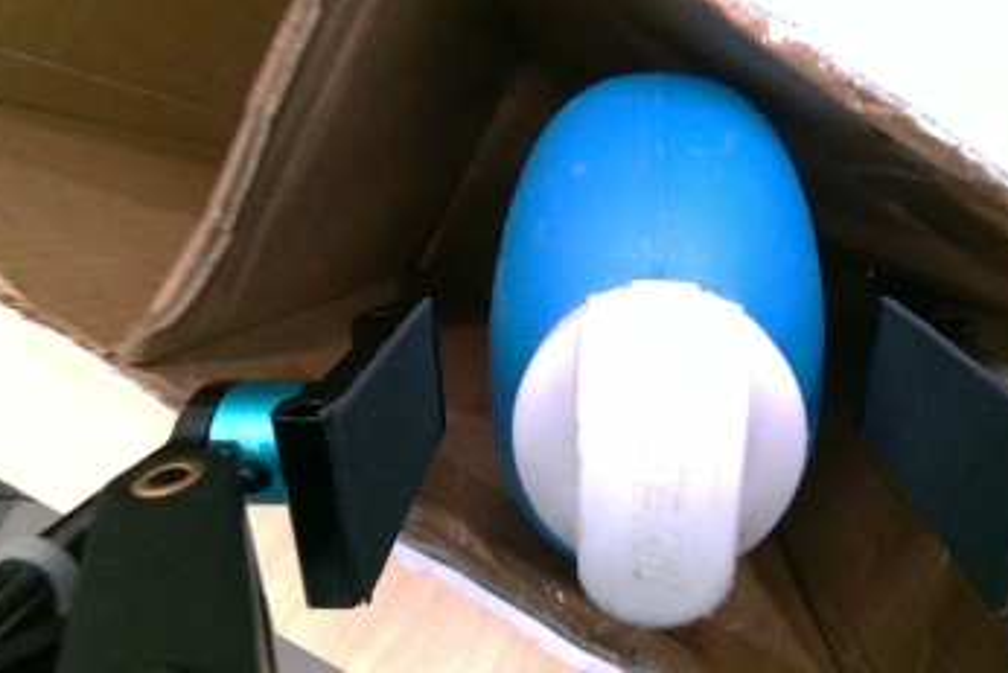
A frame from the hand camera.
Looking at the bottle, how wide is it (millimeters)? Probably around 43 millimetres.
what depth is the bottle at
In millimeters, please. Maybe 60 millimetres.
